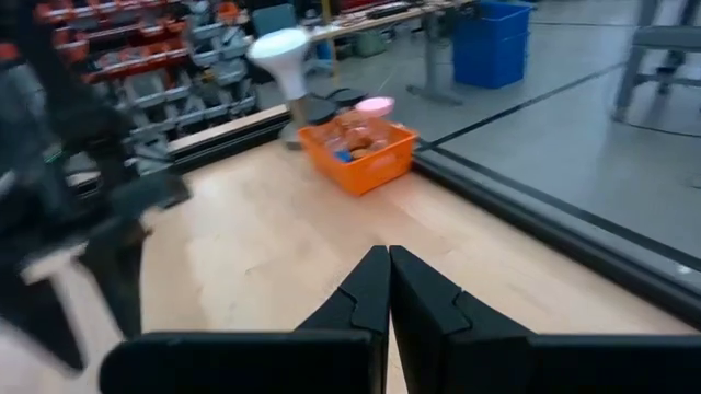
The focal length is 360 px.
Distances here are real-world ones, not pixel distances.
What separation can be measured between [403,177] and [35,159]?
37.5 cm

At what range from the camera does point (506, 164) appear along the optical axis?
2.06 meters

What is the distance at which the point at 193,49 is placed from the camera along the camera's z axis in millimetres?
1920

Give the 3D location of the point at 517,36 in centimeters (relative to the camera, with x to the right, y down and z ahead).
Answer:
(133.9, -131.4, 286.3)

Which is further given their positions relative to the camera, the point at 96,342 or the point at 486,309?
the point at 96,342

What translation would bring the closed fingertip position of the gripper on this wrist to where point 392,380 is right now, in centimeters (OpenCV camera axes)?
(1.8, 11.3, 14.6)

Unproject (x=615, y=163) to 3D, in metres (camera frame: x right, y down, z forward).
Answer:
(1.415, -0.187, 1.897)

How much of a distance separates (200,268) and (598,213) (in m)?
1.76

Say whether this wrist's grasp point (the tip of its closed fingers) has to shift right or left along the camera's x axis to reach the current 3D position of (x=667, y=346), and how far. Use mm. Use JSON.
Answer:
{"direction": "right", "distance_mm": 20}

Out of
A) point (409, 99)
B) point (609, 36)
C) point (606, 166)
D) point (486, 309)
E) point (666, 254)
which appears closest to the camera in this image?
point (486, 309)

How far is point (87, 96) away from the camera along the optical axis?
0.49 m

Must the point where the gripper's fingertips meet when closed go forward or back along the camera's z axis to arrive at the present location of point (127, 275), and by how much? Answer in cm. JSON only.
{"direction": "forward", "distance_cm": 12.1}

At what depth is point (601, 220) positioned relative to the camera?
61.42 inches

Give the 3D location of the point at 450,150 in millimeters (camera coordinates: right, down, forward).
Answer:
(634, -309, 2298)

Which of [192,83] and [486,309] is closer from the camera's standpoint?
[486,309]

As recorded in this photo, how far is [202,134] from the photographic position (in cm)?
72.5

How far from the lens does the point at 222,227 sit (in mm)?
452

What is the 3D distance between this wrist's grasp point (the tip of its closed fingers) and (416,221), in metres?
0.30

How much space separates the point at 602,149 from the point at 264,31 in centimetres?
205.4

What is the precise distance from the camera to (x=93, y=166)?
559mm

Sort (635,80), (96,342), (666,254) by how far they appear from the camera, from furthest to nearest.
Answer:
(635,80)
(666,254)
(96,342)

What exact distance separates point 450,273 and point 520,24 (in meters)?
3.15

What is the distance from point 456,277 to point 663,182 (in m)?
1.98

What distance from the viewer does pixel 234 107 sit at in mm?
2137

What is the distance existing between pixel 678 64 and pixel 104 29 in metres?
3.42

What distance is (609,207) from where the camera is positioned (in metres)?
1.62

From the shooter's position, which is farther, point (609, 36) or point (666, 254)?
point (609, 36)
